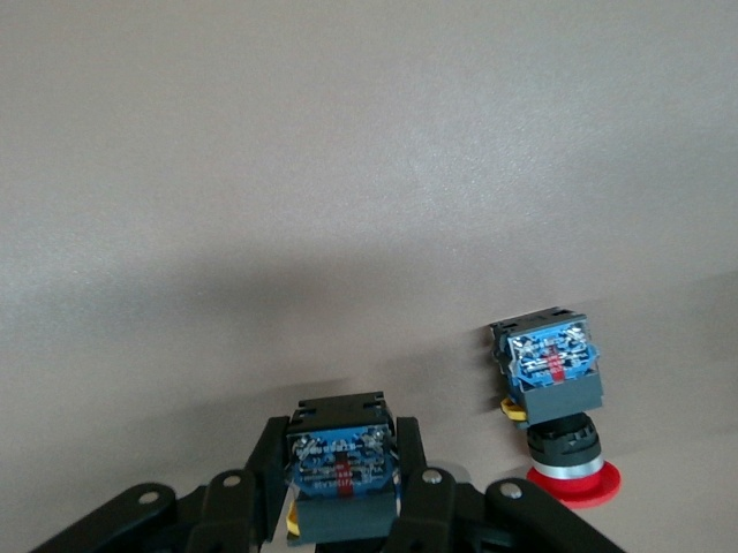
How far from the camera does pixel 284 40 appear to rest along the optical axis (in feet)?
0.61

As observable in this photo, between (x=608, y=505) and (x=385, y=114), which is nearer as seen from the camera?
(x=385, y=114)

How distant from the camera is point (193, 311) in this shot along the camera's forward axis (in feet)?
0.65

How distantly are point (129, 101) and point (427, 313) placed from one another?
0.16 meters

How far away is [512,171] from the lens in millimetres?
193

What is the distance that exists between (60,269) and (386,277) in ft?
0.47

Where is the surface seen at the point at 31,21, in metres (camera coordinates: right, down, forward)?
(-0.141, -0.107, 0.184)

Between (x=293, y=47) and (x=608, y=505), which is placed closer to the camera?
(x=293, y=47)

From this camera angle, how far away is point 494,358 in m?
0.20

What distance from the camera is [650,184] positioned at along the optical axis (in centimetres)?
19.5

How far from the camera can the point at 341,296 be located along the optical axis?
0.650ft

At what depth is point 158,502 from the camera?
0.11 m

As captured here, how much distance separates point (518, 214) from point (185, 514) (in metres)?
0.16

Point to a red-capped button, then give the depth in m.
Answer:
(556,413), 0.176 m

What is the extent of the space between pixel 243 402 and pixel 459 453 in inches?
4.02

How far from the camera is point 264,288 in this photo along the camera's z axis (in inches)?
7.77

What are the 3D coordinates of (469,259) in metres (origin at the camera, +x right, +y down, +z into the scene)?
(0.043, -0.008, 0.197)
